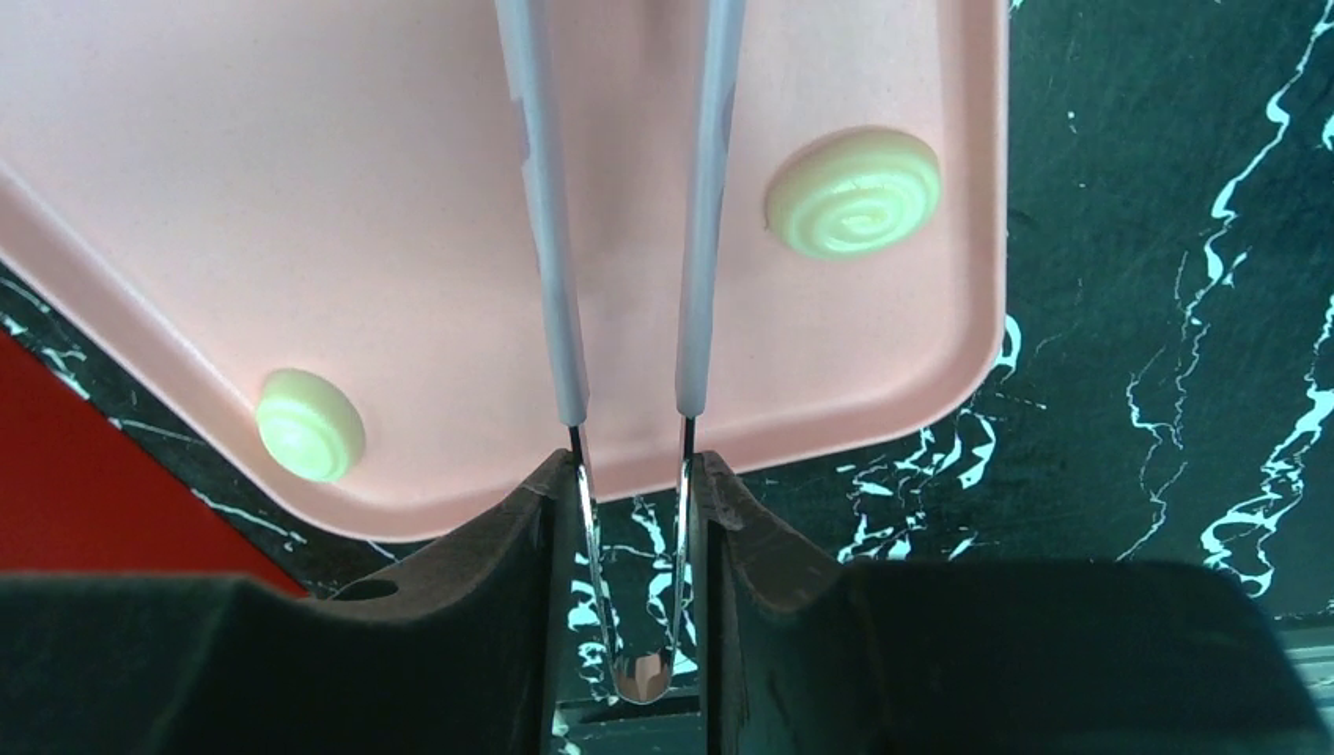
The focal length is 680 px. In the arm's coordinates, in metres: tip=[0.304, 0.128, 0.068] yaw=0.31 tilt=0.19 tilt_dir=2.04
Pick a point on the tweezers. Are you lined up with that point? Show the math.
Tweezers: pixel (719, 63)
Going straight down, the gripper lands at: (642, 333)
Offset right in the picture ≈ 0.017 m
Offset up in the picture ≈ 0.072 m
Picture right, in the arm's axes = (cos(yaw), sin(yaw)) = (cos(0.31), sin(0.31)) = (0.952, 0.305)
Picture up, in the arm's axes = (-sin(yaw), cos(yaw)) = (-0.305, 0.952)
Move = offset right × picture right + offset up × picture up = 0.017 × (0.952, 0.305) + 0.072 × (-0.305, 0.952) = (-0.006, 0.074) m
Target = tip + move = (0.304, 0.128) + (-0.006, 0.074) = (0.298, 0.202) m
Distance to move = √((-0.006)² + 0.074²) = 0.074 m
Lined up (within 0.02 m)? 0.074 ≥ 0.02, so no
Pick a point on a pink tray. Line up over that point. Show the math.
Pink tray: pixel (266, 220)
Going straight down, the gripper lands at: (642, 333)
Offset right in the picture ≈ -0.090 m
Offset up in the picture ≈ 0.035 m
Picture right, in the arm's axes = (cos(yaw), sin(yaw)) = (cos(0.31), sin(0.31)) = (0.952, 0.305)
Picture up, in the arm's axes = (-sin(yaw), cos(yaw)) = (-0.305, 0.952)
Move = offset right × picture right + offset up × picture up = -0.090 × (0.952, 0.305) + 0.035 × (-0.305, 0.952) = (-0.096, 0.006) m
Target = tip + move = (0.304, 0.128) + (-0.096, 0.006) = (0.208, 0.134) m
Distance to move = √((-0.096)² + 0.006²) = 0.096 m
Lined up before moving (within 0.02 m)? 0.096 ≥ 0.02, so no
